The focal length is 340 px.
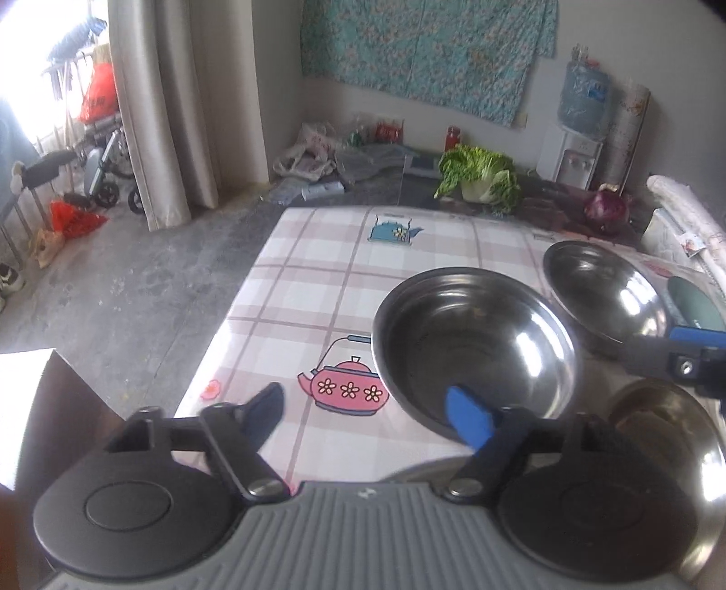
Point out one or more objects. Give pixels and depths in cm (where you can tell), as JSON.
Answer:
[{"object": "checked tablecloth", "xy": [318, 281], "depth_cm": 35.0}, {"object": "purple cabbage", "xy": [605, 208], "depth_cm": 50.1}, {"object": "wide steel plate", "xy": [680, 435]}, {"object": "curtain", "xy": [172, 104], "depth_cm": 99.6}]

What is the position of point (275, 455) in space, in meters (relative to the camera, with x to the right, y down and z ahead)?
(-0.065, 0.105, 0.223)

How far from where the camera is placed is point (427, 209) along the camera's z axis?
0.524 meters

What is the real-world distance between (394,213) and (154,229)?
1.293 metres

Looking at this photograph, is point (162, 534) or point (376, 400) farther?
point (376, 400)

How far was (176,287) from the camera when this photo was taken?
1043 millimetres

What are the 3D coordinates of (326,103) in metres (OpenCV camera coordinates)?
(-0.229, -1.208, 1.715)

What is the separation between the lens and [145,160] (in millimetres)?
1050

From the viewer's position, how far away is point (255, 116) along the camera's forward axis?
4.217ft

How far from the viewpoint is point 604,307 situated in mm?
326

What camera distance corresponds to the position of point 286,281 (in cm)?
35.2

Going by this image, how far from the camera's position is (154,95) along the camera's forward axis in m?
0.893

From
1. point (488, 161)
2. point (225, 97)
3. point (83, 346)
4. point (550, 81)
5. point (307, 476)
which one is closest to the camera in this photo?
point (307, 476)

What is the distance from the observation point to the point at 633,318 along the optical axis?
0.307m

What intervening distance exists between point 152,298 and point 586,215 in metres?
1.270

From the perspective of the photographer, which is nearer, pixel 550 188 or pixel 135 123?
pixel 550 188

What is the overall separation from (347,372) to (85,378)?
3.307 feet

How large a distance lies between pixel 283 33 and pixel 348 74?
1.495 ft
